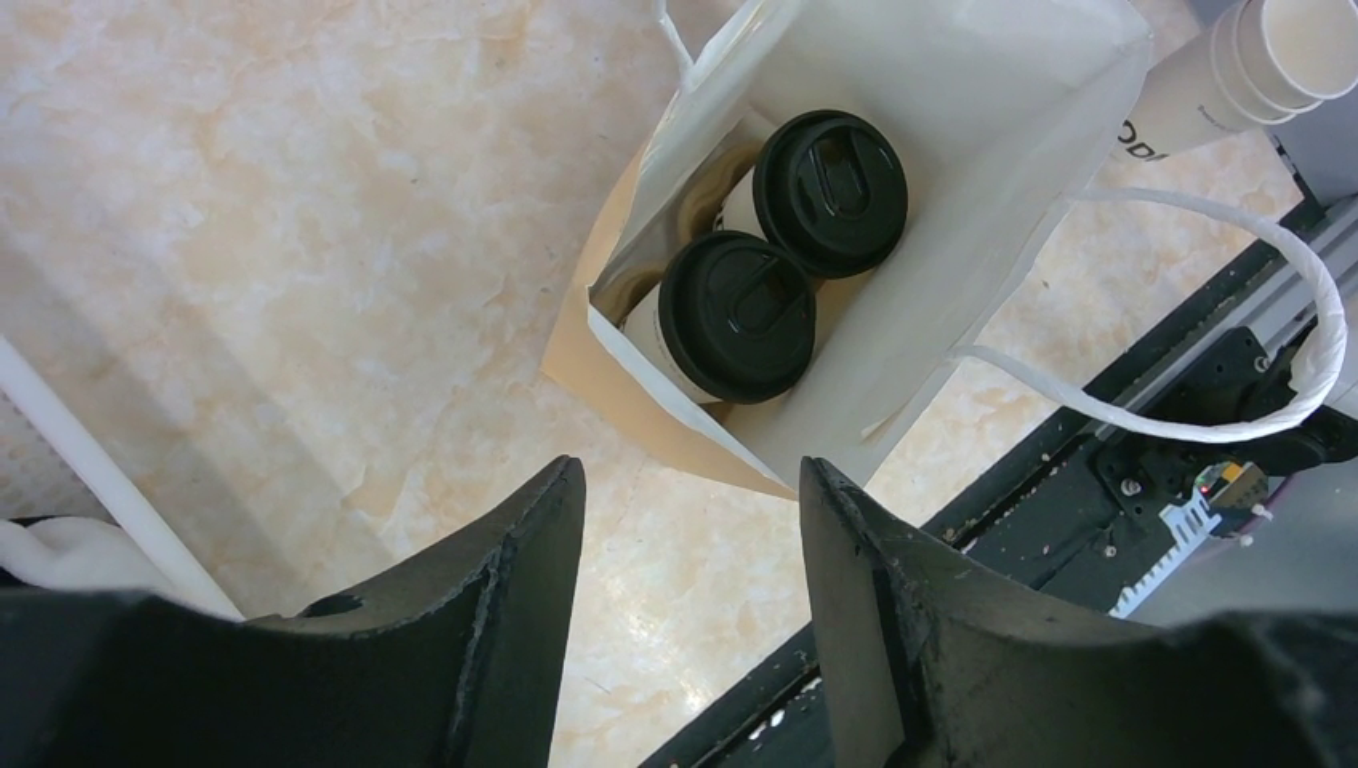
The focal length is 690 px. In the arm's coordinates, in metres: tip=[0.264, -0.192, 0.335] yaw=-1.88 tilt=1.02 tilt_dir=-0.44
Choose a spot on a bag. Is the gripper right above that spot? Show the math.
Bag: pixel (992, 84)
Going straight down, the gripper lands at: (590, 476)
Gap right in the image ≈ 0.159 m
Gap up in the image ≈ 0.175 m
Image right, in the arm's axes = (cos(yaw), sin(yaw)) = (cos(-1.88), sin(-1.88)) = (-0.304, -0.953)
Image up, in the arm's axes = (-sin(yaw), cos(yaw)) = (0.953, -0.304)
Move = gap right · image right + gap up · image up = 0.159 · (-0.304, -0.953) + 0.175 · (0.953, -0.304) = (0.118, -0.205) m
Goal = tip + move = (0.264, -0.192) + (0.118, -0.205) = (0.382, -0.397) m
Distance to move = √(0.118² + (-0.205)²) = 0.237 m
Lined up (within 0.02 m)? 0.237 ≥ 0.02, so no
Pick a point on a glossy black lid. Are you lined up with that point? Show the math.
Glossy black lid: pixel (737, 296)
Going straight down, the gripper lands at: (590, 476)
Gap right in the image ≈ 0.058 m
Gap up in the image ≈ 0.086 m
Image right, in the arm's axes = (cos(yaw), sin(yaw)) = (cos(-1.88), sin(-1.88)) = (-0.304, -0.953)
Image up, in the arm's axes = (-sin(yaw), cos(yaw)) = (0.953, -0.304)
Move = gap right · image right + gap up · image up = 0.058 · (-0.304, -0.953) + 0.086 · (0.953, -0.304) = (0.064, -0.081) m
Goal = tip + move = (0.264, -0.192) + (0.064, -0.081) = (0.328, -0.273) m
Distance to move = √(0.064² + (-0.081)²) = 0.103 m
Lined up (within 0.02 m)? 0.103 ≥ 0.02, so no
